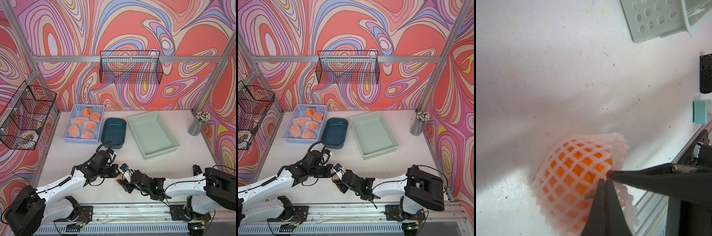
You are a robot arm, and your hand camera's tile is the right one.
[INFO] claw tip to the small bright orange fruit near [580, 173] distance (centimeters): 2.2
